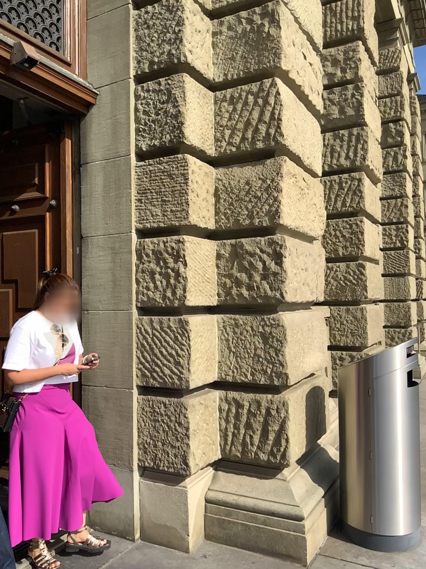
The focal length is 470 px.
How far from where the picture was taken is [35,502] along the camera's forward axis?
8.37ft

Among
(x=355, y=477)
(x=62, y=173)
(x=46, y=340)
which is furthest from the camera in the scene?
(x=62, y=173)

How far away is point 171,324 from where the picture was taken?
297 cm

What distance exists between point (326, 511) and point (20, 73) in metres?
3.33

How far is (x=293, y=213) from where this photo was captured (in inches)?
122

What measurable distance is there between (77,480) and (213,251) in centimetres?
157

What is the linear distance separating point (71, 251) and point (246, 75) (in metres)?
1.71

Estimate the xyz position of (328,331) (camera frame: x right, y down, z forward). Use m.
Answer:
(0.90, 0.41, 3.65)

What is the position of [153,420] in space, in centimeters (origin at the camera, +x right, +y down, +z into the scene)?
(-37, 89, 300)

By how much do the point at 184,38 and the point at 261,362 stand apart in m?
2.13

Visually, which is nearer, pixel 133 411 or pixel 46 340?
pixel 46 340

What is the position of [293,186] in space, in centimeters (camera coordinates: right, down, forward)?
(53, -60, 313)

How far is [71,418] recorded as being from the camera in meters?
2.73

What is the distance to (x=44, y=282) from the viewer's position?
8.95 ft

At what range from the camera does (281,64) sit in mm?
3170

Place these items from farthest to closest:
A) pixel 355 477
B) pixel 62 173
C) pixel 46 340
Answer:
1. pixel 62 173
2. pixel 355 477
3. pixel 46 340

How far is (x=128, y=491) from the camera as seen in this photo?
310cm

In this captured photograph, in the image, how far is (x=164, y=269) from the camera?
3006 millimetres

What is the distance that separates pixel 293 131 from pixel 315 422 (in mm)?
2064

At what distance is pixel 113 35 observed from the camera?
3193mm

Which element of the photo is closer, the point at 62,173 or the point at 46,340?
the point at 46,340

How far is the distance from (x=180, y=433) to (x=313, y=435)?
107 cm
